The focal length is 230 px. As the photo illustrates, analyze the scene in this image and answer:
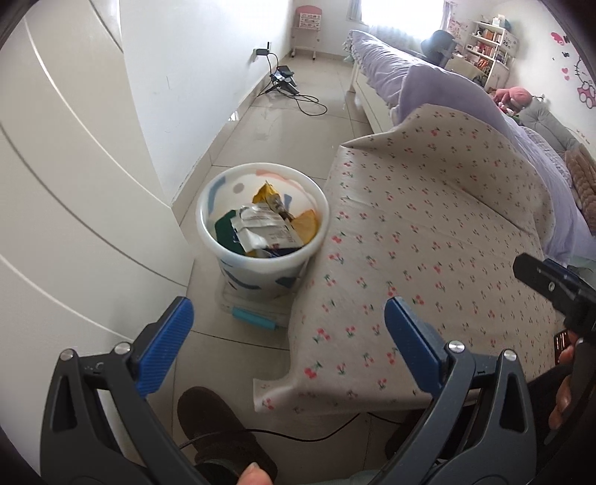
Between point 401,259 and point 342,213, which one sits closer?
point 401,259

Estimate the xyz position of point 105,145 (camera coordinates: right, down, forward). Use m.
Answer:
(-0.225, -0.109, 0.198)

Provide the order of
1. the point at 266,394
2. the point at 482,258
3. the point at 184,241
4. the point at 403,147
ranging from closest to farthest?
the point at 266,394
the point at 482,258
the point at 403,147
the point at 184,241

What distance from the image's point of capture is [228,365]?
44.7cm

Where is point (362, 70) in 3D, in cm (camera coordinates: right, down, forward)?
(40.1, -89.1, 96.7)

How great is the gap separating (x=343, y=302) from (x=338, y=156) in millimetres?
275

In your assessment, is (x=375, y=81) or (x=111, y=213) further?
(x=375, y=81)

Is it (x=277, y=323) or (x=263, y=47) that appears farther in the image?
(x=263, y=47)

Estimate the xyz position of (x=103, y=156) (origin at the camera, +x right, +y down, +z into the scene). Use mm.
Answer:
(-225, -95, 199)

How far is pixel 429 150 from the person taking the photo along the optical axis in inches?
13.46

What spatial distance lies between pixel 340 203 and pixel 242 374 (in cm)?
41.6

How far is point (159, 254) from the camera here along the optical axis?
0.383 metres

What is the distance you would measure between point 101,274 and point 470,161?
2.010ft

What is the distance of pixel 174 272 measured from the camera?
45.9 cm

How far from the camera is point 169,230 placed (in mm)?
424

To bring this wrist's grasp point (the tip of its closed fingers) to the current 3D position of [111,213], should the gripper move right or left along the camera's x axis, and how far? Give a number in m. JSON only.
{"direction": "left", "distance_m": 0.231}

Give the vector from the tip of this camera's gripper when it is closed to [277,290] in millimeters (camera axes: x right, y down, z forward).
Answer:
(-18, 58, 247)

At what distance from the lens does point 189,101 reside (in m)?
0.556

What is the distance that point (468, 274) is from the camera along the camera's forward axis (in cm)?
26.4

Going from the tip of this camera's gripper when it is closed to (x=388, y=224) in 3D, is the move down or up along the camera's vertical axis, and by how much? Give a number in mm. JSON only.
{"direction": "up", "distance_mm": 50}

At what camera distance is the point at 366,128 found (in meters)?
1.134

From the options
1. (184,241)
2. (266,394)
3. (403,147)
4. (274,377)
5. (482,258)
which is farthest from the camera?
(184,241)

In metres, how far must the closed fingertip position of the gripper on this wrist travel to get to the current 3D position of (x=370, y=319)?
0.140

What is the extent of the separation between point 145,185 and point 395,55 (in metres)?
1.102

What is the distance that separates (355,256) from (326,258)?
36mm

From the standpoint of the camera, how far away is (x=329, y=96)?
1.374m

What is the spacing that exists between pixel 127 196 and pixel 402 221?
40.3 cm
